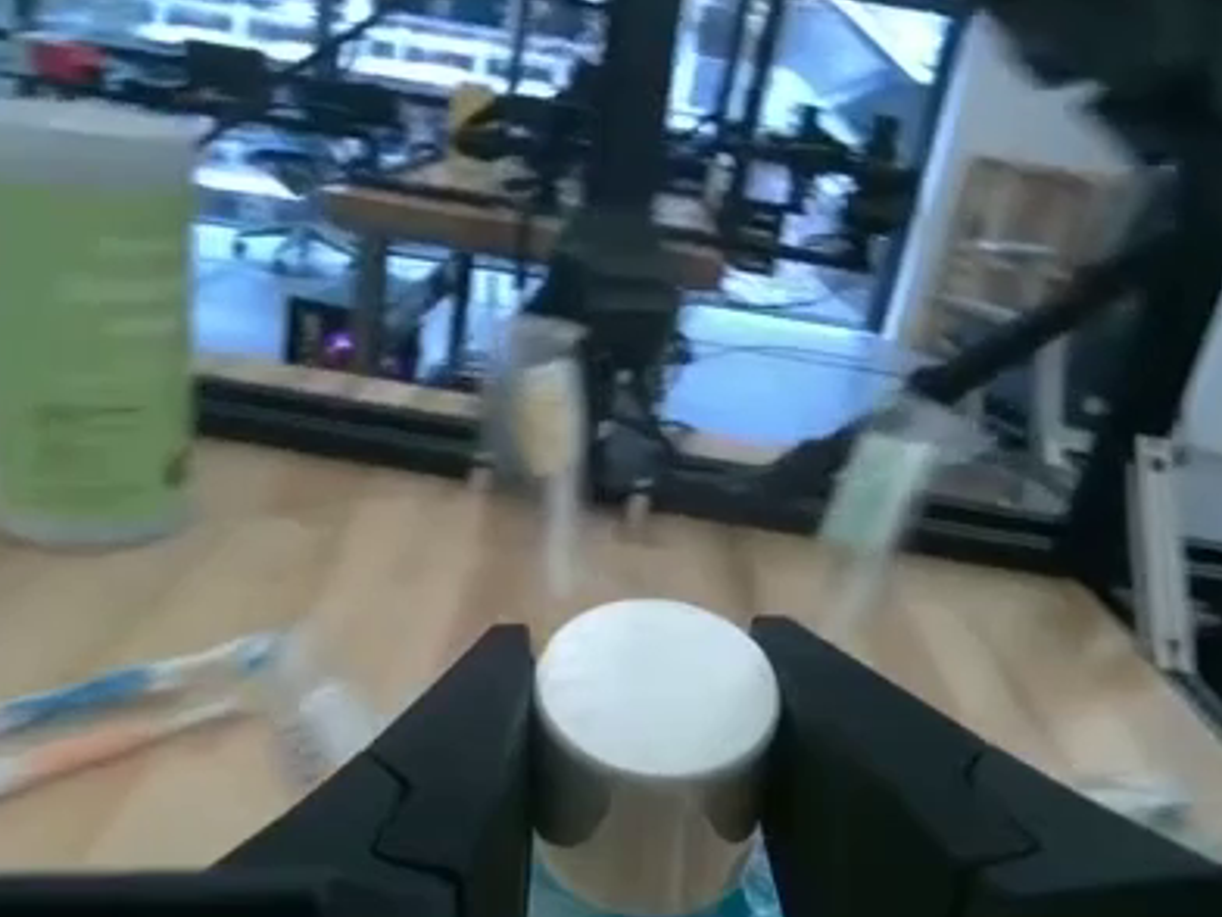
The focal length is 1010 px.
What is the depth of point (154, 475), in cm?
53.4
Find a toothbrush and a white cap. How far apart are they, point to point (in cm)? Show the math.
Toothbrush: at (116, 690), depth ≈ 40.9 cm
White cap: at (656, 681), depth ≈ 9.1 cm
Offset across the image ≈ 19.8 cm
Depth offset = 40.9 - 9.1 = 31.8 cm
Straight-line distance = √(offset across the image² + depth offset²) = √(19.8² + 31.8²) = 37.5 cm
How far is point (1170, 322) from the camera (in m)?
0.624
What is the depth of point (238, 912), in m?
0.035
